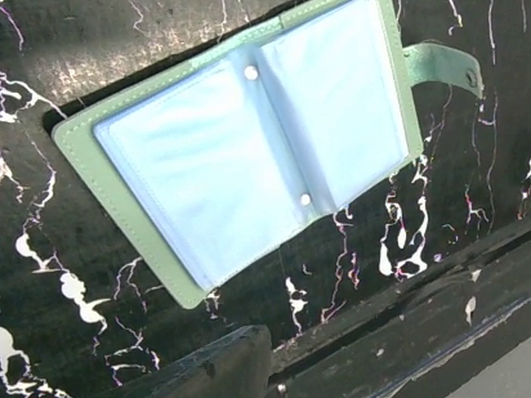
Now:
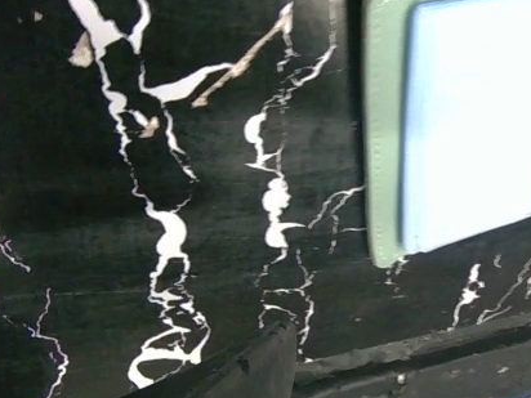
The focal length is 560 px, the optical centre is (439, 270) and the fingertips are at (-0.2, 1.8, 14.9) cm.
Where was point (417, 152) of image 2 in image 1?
[166, 219]
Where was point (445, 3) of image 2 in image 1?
[116, 117]
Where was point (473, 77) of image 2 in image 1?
[176, 154]
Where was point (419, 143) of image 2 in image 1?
[163, 213]
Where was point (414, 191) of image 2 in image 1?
[182, 246]
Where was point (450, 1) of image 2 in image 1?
[119, 114]
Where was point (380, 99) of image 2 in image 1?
[108, 194]
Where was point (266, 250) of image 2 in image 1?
[87, 326]
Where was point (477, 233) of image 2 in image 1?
[262, 256]
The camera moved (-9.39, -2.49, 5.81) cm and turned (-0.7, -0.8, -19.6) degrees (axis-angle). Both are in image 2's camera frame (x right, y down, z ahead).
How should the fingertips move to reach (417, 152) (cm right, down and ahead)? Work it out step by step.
Match in image 1: (166, 219)
Lens distortion: small
With the camera's turn undone = (166, 219) rotated by (0.7, 0.8, 19.6) degrees = (209, 126)
Disparity in x = 209 − 417 = -208 px
Pixels from centre = 209 − 439 = -230 px
Depth = (focal length × move right − pixels from centre × move ahead) / disparity = (560 × (-9.39) − (-230) × 5.81) / (-208) = (-5258.4 − (-1336.3)) / (-208) = -3922.1 / (-208) = 18.9 cm
Right of the camera = (x − centre x) × depth / focal length = (417 − 439) × 18.9 / 560 = -0.7 cm
Down from the camera = (y − centre y) × depth / focal length = (152 − 270) × 18.9 / 560 = -4.0 cm
Offset = (right, down, depth) − fingertips = (-0.7, -4.0, 18.9) − (-0.2, 1.8, 14.9) = (-0.5, -5.8, 4.0) cm
Between the fingers? no
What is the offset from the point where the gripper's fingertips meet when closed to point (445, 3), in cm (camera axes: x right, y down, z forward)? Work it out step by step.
Match in image 1: (116, 117)
Lens distortion: small
With the camera's turn undone = (116, 117) rotated by (0.7, 0.8, 19.6) degrees = (196, 13)
Disparity in x = 196 − 445 = -249 px
Pixels from centre = 196 − 439 = -243 px
Depth = (focal length × move right − pixels from centre × move ahead) / disparity = (560 × (-9.39) − (-243) × 5.81) / (-249) = (-5258.4 − (-1411.83)) / (-249) = -3846.57 / (-249) = 15.4 cm
Right of the camera = (x − centre x) × depth / focal length = (445 − 439) × 15.4 / 560 = 0.2 cm
Down from the camera = (y − centre y) × depth / focal length = (3 − 270) × 15.4 / 560 = -7.3 cm
Offset = (right, down, depth) − fingertips = (0.2, -7.3, 15.4) − (-0.2, 1.8, 14.9) = (0.4, -9.1, 0.5) cm
Between the fingers? no
